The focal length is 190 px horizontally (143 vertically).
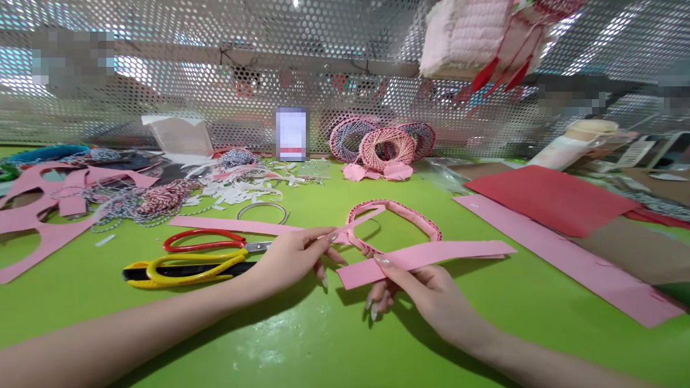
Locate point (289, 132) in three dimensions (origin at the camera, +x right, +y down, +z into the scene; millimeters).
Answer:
(-151, -219, 504)

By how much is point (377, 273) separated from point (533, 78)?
2.107 ft

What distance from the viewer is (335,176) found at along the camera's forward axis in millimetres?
471

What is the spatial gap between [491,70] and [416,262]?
0.441 meters

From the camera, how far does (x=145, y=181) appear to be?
33.3cm

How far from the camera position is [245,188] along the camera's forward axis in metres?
0.372

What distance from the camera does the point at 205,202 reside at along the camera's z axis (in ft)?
1.046

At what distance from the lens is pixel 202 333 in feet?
0.479

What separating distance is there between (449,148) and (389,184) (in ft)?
1.333

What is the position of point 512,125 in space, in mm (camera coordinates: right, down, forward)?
(565, -313, 780)

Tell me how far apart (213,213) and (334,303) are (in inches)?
10.27

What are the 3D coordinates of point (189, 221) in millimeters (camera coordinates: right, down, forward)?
(-252, 60, 273)

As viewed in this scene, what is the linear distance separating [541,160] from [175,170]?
3.214ft

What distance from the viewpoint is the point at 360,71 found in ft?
1.356

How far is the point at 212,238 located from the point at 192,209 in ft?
0.340

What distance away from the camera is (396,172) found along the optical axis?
19.65 inches

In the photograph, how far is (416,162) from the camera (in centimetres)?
59.1

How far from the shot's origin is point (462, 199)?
0.465 m
